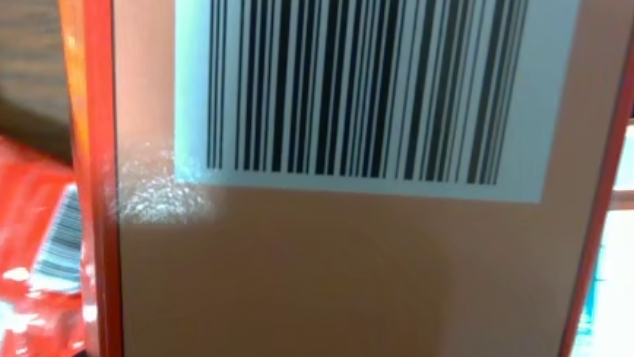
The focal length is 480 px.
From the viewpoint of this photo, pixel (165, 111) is 52 mm away.
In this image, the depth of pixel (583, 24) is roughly 54 mm.
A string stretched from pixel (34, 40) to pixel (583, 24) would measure 212 mm.
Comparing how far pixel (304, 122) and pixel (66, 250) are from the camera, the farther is pixel (66, 250).
